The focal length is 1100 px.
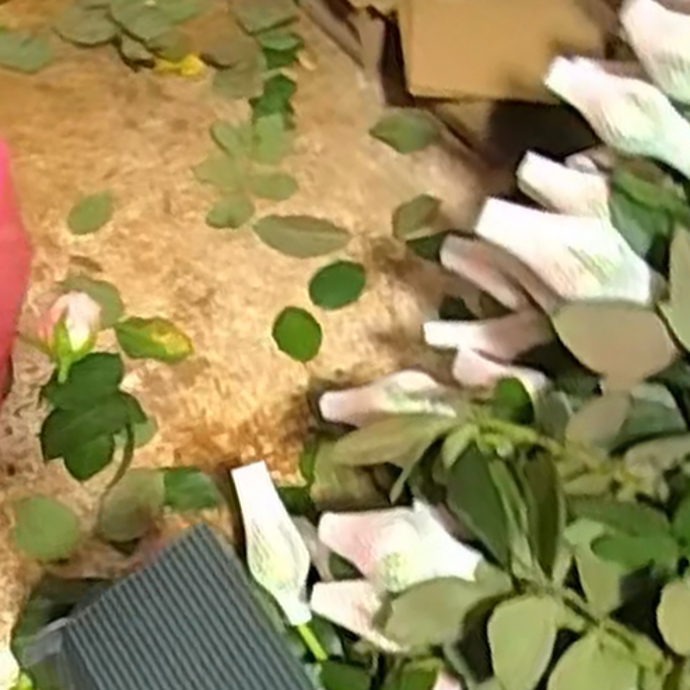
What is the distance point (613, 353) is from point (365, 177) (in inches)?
13.51

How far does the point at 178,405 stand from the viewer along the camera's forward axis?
65.1 centimetres

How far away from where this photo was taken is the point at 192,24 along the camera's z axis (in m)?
0.81

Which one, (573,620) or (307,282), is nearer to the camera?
(573,620)

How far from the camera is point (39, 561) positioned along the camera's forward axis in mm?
587

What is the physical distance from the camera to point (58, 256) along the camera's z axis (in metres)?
0.70

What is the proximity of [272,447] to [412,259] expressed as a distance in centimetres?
17.2

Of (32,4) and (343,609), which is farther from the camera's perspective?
(32,4)

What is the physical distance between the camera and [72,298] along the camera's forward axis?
643 mm

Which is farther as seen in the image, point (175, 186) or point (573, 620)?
point (175, 186)

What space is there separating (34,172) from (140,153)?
0.07m

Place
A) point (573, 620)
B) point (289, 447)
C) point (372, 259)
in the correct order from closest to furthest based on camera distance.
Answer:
point (573, 620)
point (289, 447)
point (372, 259)

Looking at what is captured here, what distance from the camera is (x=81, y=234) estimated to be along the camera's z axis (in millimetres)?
707

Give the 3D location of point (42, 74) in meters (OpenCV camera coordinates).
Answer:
(-0.218, -0.195, 0.774)

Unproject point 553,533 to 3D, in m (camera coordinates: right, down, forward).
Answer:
(0.084, 0.077, 0.459)

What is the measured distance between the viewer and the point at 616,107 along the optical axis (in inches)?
20.49

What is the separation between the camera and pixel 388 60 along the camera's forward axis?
0.80 m

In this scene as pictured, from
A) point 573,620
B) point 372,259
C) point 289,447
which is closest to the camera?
point 573,620

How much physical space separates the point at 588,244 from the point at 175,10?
0.46m

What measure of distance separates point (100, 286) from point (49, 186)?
0.09m

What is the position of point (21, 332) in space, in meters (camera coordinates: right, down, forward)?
(-0.193, -0.007, 0.638)

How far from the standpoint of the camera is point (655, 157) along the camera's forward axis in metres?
0.53

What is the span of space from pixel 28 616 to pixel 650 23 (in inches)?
16.85
